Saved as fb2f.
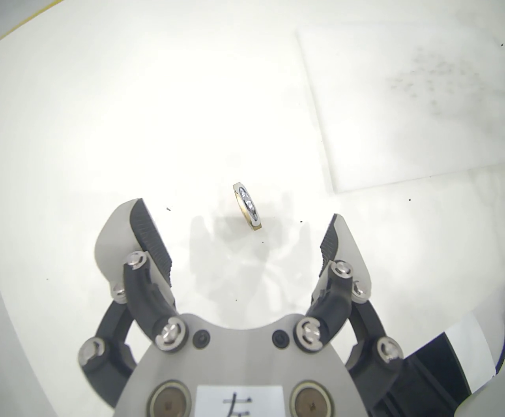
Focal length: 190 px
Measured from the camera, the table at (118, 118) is 20.1 centimetres away.
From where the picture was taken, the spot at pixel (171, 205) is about 19.4 centimetres away.
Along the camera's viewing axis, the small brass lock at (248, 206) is 13.3 centimetres out.
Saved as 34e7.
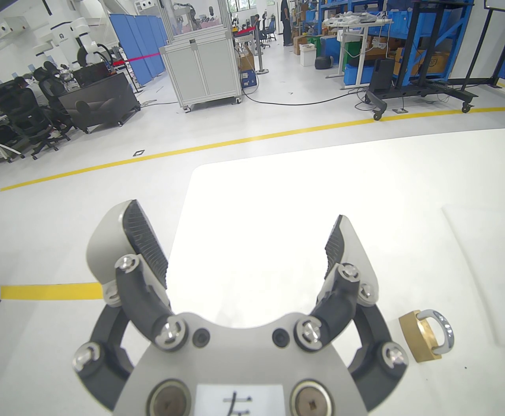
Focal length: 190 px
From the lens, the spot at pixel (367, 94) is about 184.4 centimetres away.
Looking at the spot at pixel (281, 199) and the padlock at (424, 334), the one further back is the spot at pixel (281, 199).
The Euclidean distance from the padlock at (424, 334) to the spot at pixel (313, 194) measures 23.5 centimetres.
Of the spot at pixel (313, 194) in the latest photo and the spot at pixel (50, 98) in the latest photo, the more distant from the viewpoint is the spot at pixel (50, 98) in the latest photo.
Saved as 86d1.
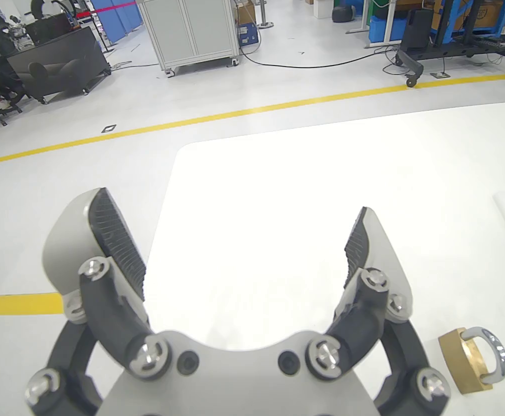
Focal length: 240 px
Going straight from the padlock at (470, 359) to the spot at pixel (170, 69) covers 348.1 centimetres.
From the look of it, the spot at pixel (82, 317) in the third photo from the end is 18.7 centimetres from the camera.
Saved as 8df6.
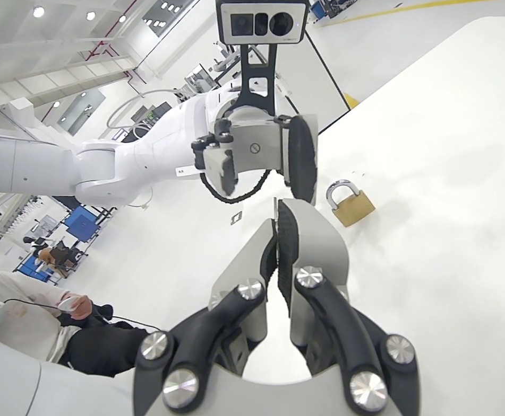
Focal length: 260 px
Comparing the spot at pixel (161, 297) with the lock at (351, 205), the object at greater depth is the spot at pixel (161, 297).
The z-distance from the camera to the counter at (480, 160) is 24.3 centimetres.
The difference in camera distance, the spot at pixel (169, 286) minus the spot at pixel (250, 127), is 214.9 centimetres.
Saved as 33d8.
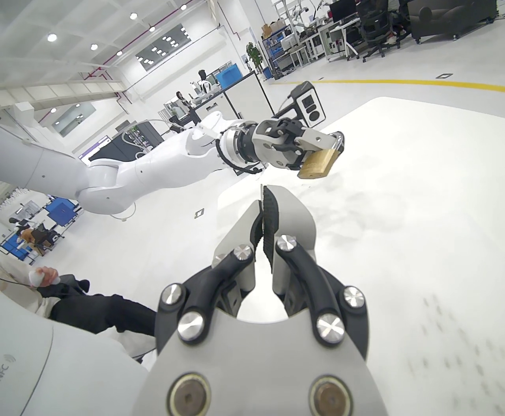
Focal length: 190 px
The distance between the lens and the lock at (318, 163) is 21.0 centimetres.
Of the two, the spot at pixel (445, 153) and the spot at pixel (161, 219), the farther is the spot at pixel (161, 219).
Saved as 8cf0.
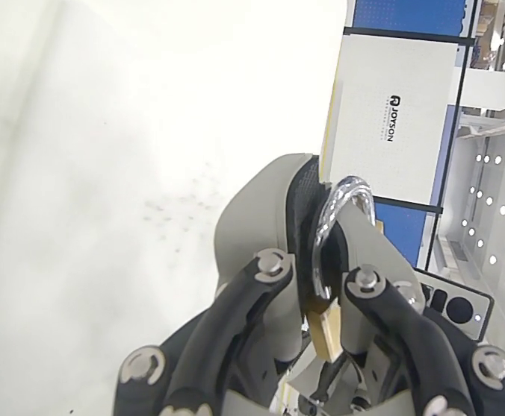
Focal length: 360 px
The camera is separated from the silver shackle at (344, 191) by 11.9 centimetres.
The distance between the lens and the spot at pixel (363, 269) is 9.2 centimetres.
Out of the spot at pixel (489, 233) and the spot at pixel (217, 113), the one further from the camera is the spot at pixel (489, 233).
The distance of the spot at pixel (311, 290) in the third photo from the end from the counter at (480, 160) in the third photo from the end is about 28.4 centimetres.
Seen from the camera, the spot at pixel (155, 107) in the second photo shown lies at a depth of 336.2 centimetres.
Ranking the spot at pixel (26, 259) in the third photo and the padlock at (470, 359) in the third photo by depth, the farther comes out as the spot at pixel (26, 259) in the third photo.
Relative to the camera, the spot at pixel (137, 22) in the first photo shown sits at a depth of 21.1 centimetres.
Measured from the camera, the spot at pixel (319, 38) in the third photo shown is 289.1 centimetres away.
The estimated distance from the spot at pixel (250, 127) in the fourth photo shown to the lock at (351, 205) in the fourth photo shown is 17.0 centimetres.
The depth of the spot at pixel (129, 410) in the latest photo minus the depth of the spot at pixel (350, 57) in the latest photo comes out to -263.0 centimetres.
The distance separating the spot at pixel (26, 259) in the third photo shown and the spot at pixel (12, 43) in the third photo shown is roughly 298.2 centimetres.
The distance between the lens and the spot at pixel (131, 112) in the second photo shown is 328.4 centimetres.
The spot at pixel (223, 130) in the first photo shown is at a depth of 19.9 centimetres.
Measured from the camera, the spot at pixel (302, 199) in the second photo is 33.9 centimetres away.
